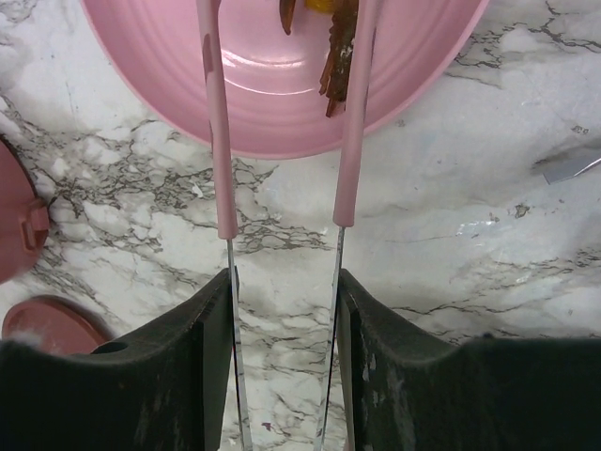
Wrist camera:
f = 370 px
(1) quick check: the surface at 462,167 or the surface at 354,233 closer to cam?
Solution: surface at 462,167
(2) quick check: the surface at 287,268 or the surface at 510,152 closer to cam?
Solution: surface at 510,152
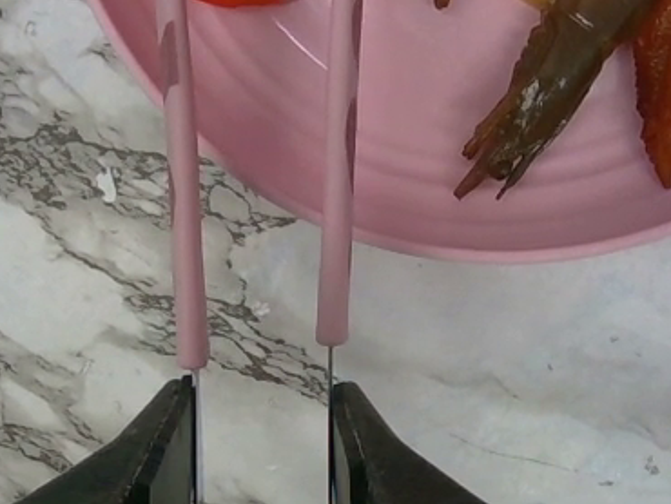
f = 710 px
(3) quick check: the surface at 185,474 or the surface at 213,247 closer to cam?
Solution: surface at 185,474
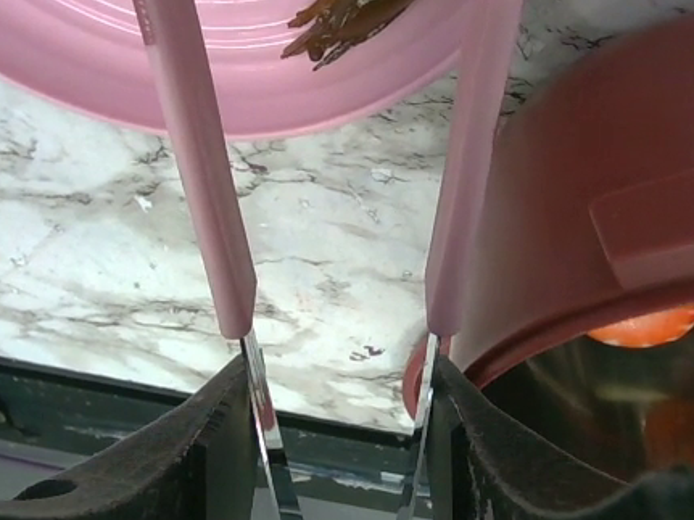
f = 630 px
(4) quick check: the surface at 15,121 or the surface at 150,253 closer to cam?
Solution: surface at 15,121
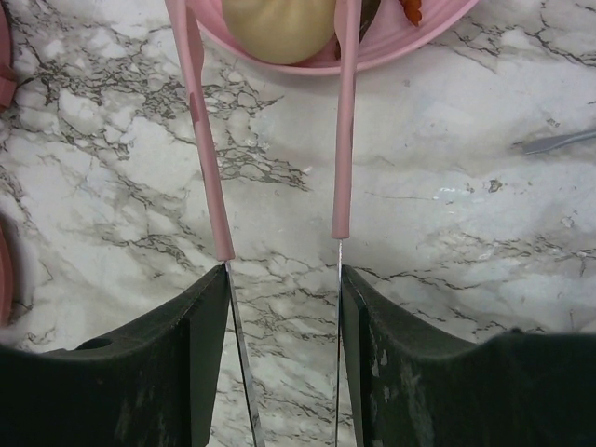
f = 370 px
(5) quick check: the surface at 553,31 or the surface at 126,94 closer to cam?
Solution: surface at 553,31
